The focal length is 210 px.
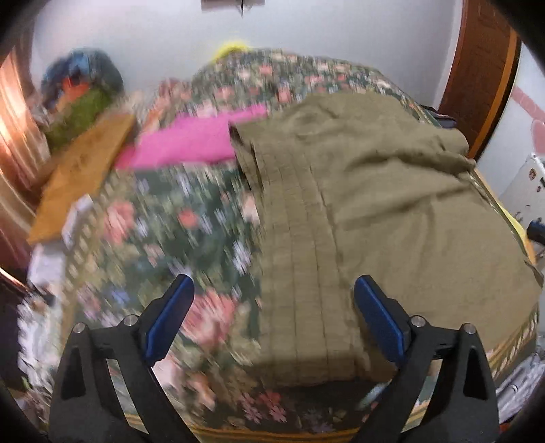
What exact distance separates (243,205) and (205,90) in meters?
0.471

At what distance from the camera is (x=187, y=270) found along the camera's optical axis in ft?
0.632

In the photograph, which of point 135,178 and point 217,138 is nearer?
point 135,178

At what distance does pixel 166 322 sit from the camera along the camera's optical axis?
0.073m

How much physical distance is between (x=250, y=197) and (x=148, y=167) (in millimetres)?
166

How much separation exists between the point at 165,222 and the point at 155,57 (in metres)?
1.537

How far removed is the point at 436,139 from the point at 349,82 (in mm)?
254

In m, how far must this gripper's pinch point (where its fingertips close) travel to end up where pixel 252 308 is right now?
0.044

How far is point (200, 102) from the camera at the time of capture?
18.53 inches

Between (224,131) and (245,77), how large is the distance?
1.100ft

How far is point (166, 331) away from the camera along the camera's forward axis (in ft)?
0.231

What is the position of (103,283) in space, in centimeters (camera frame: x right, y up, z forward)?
(-17.1, -6.4, 15.1)

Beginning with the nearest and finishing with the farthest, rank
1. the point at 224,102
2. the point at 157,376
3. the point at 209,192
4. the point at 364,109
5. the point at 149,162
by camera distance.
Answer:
the point at 157,376
the point at 209,192
the point at 149,162
the point at 364,109
the point at 224,102

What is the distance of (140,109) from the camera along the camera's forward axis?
0.661 m

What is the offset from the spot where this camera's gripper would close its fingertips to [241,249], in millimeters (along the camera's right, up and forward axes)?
(-31, 6, 73)

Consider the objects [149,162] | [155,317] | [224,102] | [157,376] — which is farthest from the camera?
[224,102]

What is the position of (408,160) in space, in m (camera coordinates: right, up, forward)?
(0.172, 0.075, 0.219)

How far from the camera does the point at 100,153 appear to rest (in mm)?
437

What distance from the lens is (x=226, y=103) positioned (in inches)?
17.77

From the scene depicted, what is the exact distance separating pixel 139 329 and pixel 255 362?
91 millimetres

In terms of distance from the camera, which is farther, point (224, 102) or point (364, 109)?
point (224, 102)

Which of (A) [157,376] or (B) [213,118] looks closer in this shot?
(A) [157,376]

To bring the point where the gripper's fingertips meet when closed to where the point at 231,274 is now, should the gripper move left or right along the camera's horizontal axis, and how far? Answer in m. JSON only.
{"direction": "left", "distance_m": 0.039}

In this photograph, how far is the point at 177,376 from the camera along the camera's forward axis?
0.120 m

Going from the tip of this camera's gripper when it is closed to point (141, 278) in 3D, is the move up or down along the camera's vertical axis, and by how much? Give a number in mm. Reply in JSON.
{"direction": "down", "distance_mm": 20}

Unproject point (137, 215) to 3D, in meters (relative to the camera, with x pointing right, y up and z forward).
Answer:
(-0.150, 0.004, 0.196)

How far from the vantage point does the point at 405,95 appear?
0.421m
